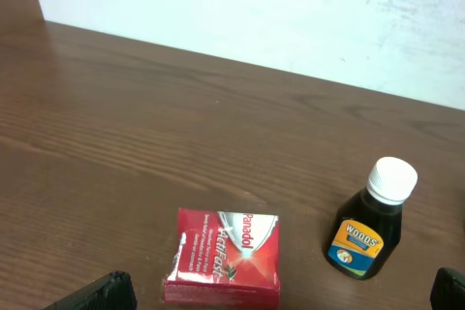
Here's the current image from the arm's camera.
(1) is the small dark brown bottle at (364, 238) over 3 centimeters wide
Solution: yes
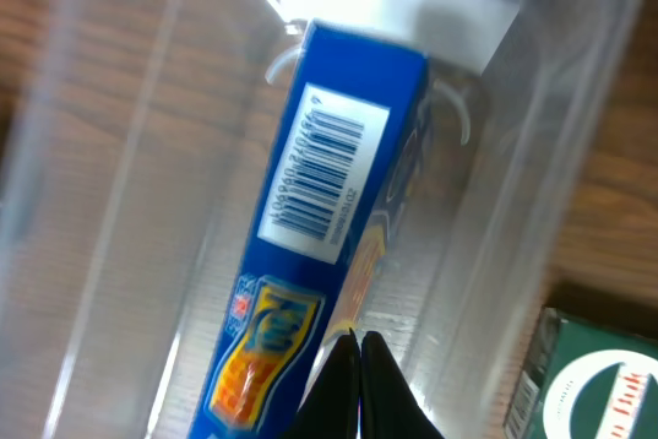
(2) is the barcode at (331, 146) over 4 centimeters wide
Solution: no
